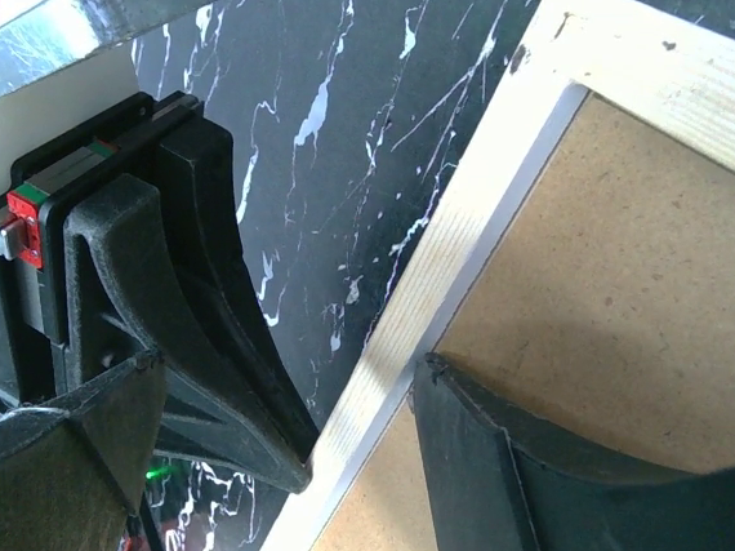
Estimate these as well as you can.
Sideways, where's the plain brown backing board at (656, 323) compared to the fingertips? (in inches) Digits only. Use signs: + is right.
2.9
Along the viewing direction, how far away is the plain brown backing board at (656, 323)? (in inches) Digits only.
4.1
